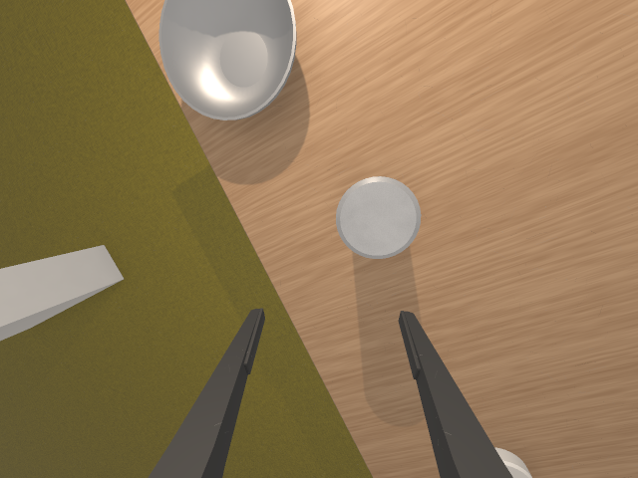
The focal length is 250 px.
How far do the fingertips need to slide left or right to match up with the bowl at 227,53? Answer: 12.8 centimeters left
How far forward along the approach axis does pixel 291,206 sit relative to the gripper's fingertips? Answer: 23.1 centimeters
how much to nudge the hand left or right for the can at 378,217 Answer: 3.7 centimeters right
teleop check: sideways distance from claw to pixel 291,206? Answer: 5.1 centimeters left
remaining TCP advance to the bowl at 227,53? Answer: 30.4 centimeters
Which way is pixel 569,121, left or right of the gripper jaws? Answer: right
